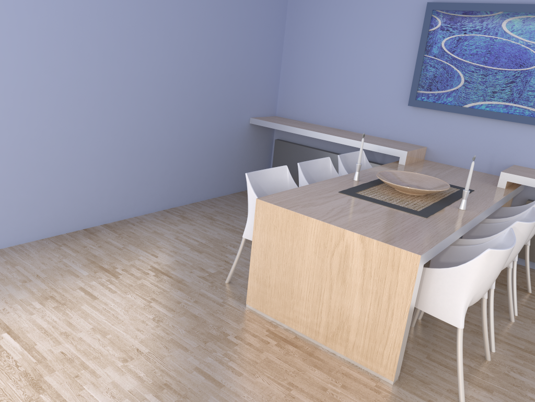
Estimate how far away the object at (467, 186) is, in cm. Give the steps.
Edge pixels: (475, 155), (462, 210)
True size ≈ 34.9 cm
Apparent size = √((475 − 462)² + (210 − 155)²) = 57 px
Focal length ≈ 460 px
Distance = focal length × true size ÷ apparent size = 460 × 34.9 ÷ 57 = 281.6 cm
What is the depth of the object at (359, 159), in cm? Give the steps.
Edge pixels: (363, 134), (356, 181)
True size ≈ 33.9 cm
Apparent size = √((363 − 356)² + (181 − 134)²) = 48 px
Distance = focal length × true size ÷ apparent size = 460 × 33.9 ÷ 48 = 324.9 cm
